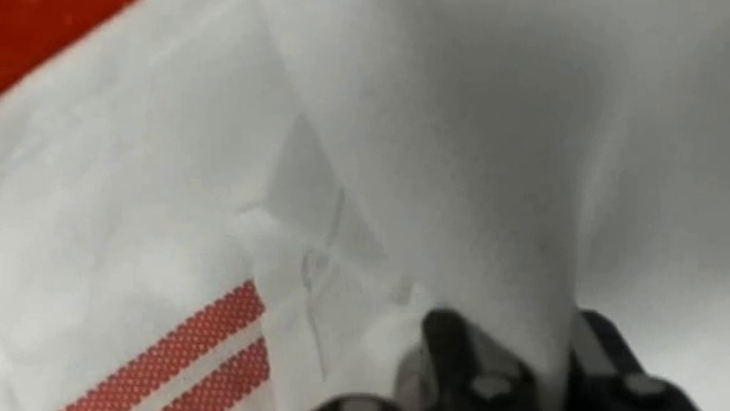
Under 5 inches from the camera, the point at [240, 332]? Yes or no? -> No
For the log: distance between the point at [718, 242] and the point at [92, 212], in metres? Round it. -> About 0.13 metres
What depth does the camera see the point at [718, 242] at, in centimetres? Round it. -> About 18 centimetres
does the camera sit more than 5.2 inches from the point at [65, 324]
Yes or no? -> Yes
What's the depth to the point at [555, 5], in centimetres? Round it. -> About 16 centimetres
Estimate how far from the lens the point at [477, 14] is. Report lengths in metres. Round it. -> About 0.16 metres
